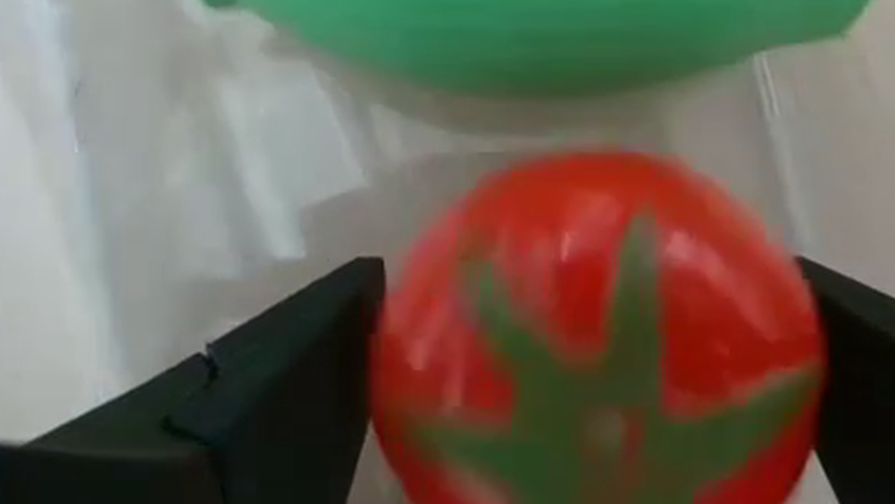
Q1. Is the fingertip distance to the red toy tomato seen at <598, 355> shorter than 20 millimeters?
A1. Nope.

